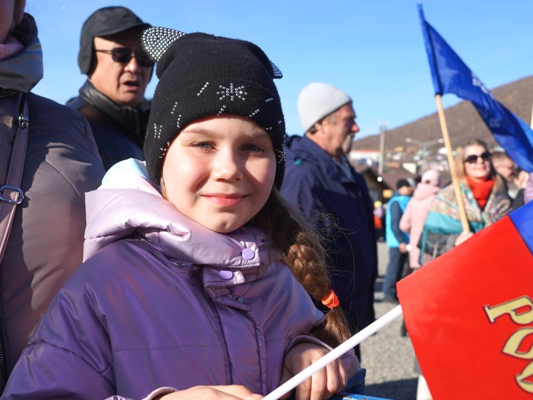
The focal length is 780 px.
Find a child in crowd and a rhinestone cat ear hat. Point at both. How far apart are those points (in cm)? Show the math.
Child in crowd: at (176, 345), depth ≈ 111.3 cm
Rhinestone cat ear hat: at (208, 90), depth ≈ 120.7 cm
Offset across the image ≈ 38.3 cm
Depth offset = 120.7 − 111.3 = 9.4 cm
Straight-line distance = √(offset across the image² + depth offset²) = √(38.3² + 9.4²) = 39.4 cm
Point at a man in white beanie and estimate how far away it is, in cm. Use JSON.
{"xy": [333, 208], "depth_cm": 285.6}
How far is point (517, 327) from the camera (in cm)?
98.7
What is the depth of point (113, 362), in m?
1.08
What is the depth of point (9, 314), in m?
1.26
